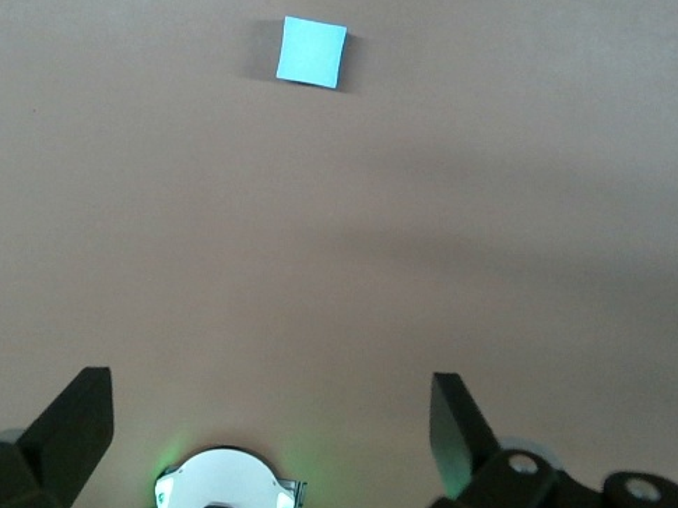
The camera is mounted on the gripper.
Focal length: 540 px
Query: Lateral offset direction of the blue block @ (311, 53) relative to the TCP: left or right? Reply in plain English.
Result: Aligning the TCP with the blue block @ (311, 53) requires a shift to the right.
Query: Determine the axial distance between the fingertips and the blue block @ (311, 53). Use millimeters. Reply in plain English.
Result: Depth-wise, along the approach, the blue block @ (311, 53) lies in front of the fingers by 383 millimeters.
